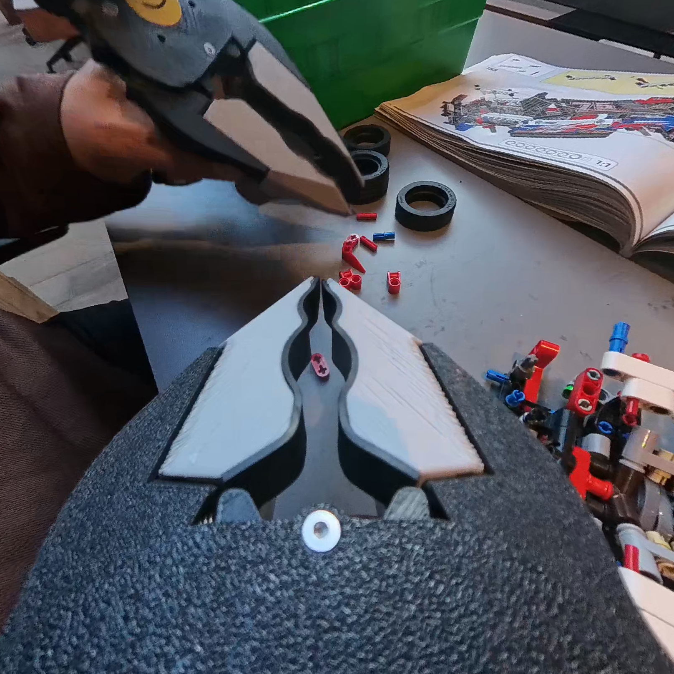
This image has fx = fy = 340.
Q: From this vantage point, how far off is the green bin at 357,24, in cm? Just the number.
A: 25.2
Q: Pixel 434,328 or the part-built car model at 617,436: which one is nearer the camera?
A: part-built car model at 617,436
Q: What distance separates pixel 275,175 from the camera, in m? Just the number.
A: 0.181
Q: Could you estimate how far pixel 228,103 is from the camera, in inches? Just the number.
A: 6.6
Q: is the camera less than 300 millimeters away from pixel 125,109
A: Yes
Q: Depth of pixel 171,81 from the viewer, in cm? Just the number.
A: 14.8
